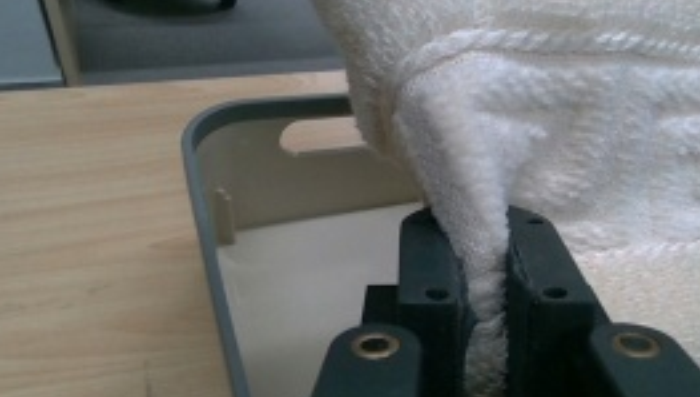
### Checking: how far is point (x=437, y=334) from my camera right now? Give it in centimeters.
approximately 7.6 centimeters

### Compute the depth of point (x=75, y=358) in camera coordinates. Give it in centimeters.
approximately 29.3 centimeters

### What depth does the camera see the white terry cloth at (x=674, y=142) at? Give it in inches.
approximately 4.6 inches

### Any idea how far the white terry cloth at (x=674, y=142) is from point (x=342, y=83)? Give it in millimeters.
approximately 418 millimeters

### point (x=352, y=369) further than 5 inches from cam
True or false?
false

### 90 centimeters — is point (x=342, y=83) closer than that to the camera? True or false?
true

